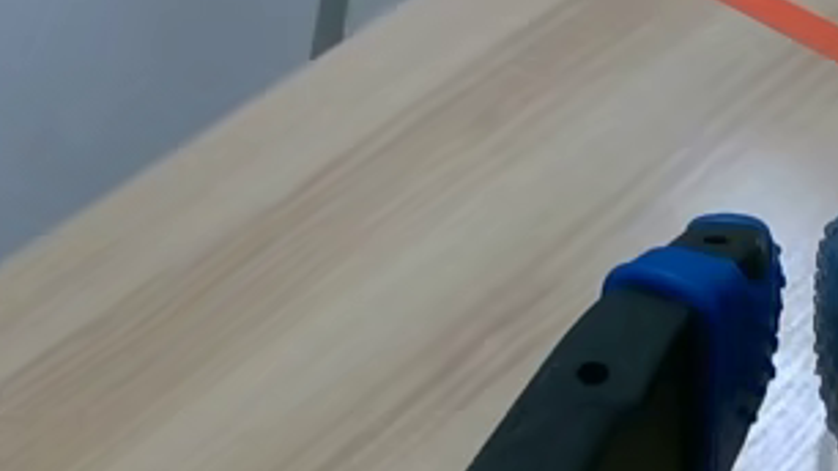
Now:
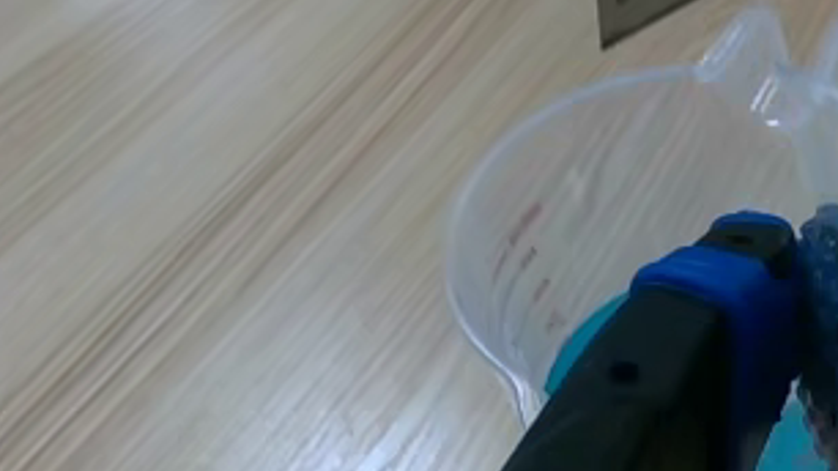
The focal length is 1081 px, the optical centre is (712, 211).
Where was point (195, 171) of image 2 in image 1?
out of view
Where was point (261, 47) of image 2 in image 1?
out of view
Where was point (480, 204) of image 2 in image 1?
out of view
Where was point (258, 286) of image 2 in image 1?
out of view
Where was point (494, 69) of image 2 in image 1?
out of view
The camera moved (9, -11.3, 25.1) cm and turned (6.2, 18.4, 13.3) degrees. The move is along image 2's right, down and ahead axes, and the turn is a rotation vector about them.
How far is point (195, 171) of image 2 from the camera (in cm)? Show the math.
In image 1: out of view, so can't triangulate
Depth by eye ≈ 35.5 cm
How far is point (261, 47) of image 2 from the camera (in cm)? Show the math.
In image 1: out of view, so can't triangulate
Depth by eye ≈ 40.3 cm
